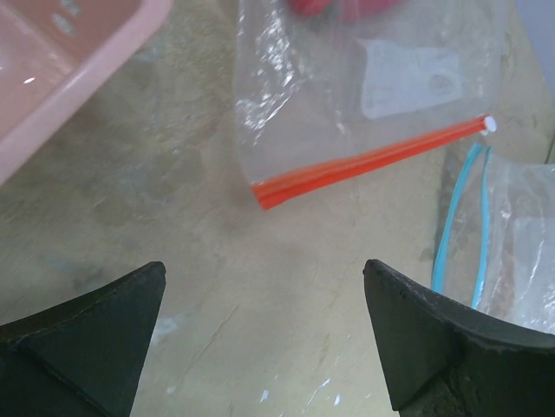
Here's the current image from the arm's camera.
Query: find the forward offset of the bag at 351,87 from the fingertips along the approach axis
No need to be exact.
Result: Approximately 144 mm.
Query: How far back from the lens is the teal zip strip at 438,277? No need to be exact.
Result: Somewhere near 328 mm.
Query: If you want to line up with the teal zip strip at 438,277, is it a left or a right move?
Result: Confirmed: right.
Query: is the bag at 351,87 on the gripper's right side
True or false?
Result: true
